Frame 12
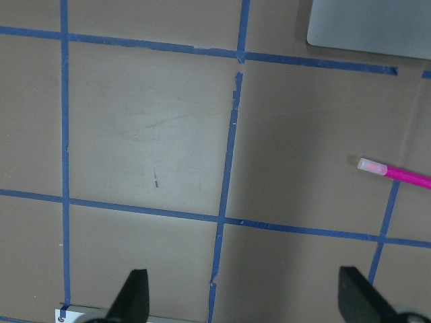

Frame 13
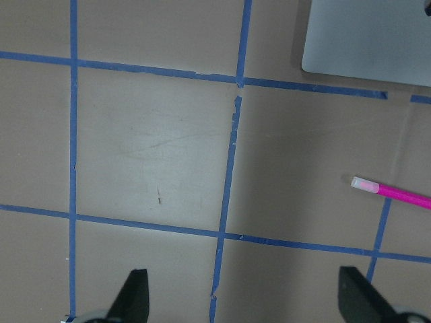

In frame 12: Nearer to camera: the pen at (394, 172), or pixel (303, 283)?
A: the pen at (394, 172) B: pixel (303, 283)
A
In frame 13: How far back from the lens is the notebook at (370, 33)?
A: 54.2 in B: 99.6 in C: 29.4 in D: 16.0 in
D
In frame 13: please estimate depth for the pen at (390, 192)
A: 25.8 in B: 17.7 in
B
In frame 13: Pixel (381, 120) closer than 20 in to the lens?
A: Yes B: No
A
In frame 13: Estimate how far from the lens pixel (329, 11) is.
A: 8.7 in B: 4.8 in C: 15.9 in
C
